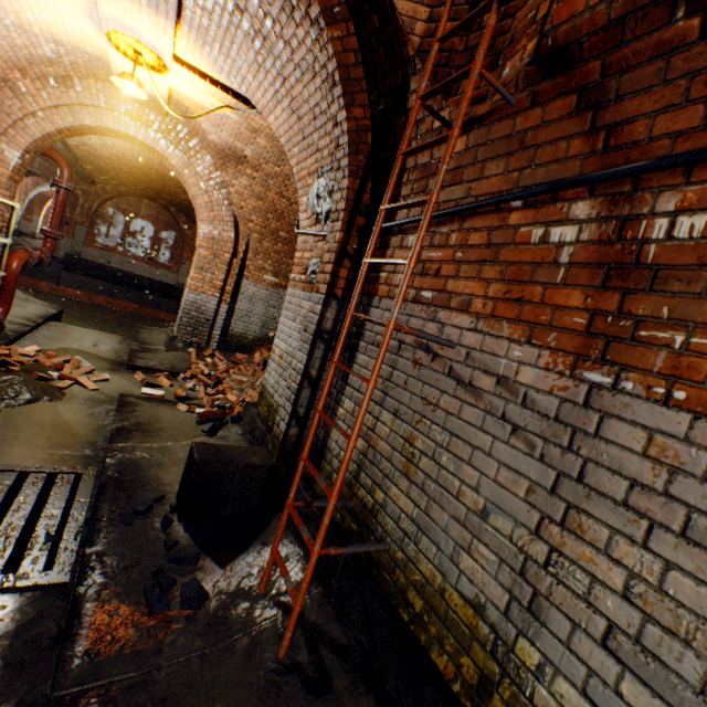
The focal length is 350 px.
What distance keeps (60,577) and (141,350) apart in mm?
6216

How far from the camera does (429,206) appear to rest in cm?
168

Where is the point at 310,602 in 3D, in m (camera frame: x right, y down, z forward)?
(-0.26, 1.51, 2.14)

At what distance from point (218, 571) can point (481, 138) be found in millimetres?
3182

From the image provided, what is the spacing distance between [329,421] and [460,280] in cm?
110

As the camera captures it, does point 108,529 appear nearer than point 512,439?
No

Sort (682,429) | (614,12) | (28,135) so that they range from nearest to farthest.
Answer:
(682,429)
(614,12)
(28,135)

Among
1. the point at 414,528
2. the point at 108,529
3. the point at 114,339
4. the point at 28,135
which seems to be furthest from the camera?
the point at 114,339

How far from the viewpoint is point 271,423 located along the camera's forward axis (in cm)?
402

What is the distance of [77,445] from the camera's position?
3.72m

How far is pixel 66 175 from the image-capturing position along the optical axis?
7.03m

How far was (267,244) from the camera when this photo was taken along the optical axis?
27.9 feet

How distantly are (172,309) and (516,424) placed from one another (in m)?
20.6

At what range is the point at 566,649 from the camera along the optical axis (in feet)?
4.15

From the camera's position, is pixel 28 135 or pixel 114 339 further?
pixel 114 339

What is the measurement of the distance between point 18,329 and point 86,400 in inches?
122

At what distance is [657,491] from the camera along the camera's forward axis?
1.15 metres

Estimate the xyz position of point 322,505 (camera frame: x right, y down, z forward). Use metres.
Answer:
(-0.21, 1.00, 2.32)

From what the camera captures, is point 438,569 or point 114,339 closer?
point 438,569

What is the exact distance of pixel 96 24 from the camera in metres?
4.71

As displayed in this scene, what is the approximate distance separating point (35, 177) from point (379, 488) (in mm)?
32408

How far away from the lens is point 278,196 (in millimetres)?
7816

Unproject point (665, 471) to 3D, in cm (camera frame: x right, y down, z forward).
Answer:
(101, 38, 114)
